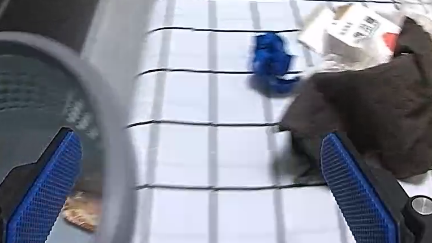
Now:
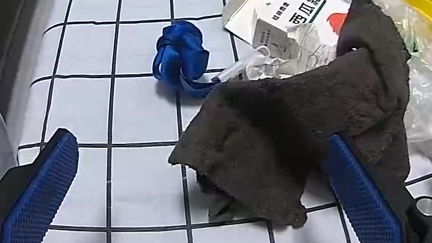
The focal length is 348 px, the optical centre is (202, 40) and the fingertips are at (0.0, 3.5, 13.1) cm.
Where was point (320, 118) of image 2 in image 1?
[381, 101]
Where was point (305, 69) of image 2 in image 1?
[371, 66]
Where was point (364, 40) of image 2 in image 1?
[411, 48]
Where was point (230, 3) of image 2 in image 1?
[303, 21]
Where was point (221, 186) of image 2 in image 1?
[309, 152]
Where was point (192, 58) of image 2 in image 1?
[281, 59]
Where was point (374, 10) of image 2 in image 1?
[417, 28]
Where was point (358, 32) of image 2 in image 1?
[406, 43]
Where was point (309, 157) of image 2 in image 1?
[369, 136]
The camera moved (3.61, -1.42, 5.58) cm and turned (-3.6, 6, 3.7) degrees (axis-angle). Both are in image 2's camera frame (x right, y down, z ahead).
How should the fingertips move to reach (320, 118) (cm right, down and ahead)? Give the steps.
Match in image 1: (381, 101)
Lens distortion: noticeable, but triangulation still works here
With the camera's turn undone = (381, 101) rotated by (3.6, -6, -3.7) degrees = (339, 67)
Parallax in y = 67 - 118 = -51 px
Pixels from centre = 67 - 40 = 27 px
Depth = (focal length * move down - pixels from centre * move ahead) / parallax = (348 * (-1.42) - 27 * 5.58) / (-51) = (-494.16 - 150.66) / (-51) = -644.82 / (-51) = 12.6 cm
Right of the camera ≈ 4.6 cm
Down from the camera ≈ 3.0 cm
From the fingertips = (right, down, depth) - fingertips = (4.6, 3.0, 12.6) - (0.0, 3.5, 13.1) = (4.6, -0.5, -0.5) cm
Between the fingers? maybe
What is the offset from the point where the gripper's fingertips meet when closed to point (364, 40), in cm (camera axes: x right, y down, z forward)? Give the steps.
Match in image 1: (411, 48)
Lens distortion: noticeable, but triangulation still works here
With the camera's turn undone = (411, 48) rotated by (3.6, -6, -3.7) degrees = (364, 15)
Parallax in y = 15 - 40 = -25 px
Pixels from centre = 15 - 40 = -25 px
Depth = (focal length * move down - pixels from centre * move ahead) / parallax = (348 * (-1.42) - (-25) * 5.58) / (-25) = (-494.16 - (-139.5)) / (-25) = -354.66 / (-25) = 14.2 cm
Right of the camera ≈ 7.2 cm
Down from the camera ≈ 0.0 cm
From the fingertips = (right, down, depth) - fingertips = (7.2, 0.0, 14.2) - (0.0, 3.5, 13.1) = (7.2, -3.5, 1.1) cm
Between the fingers? no
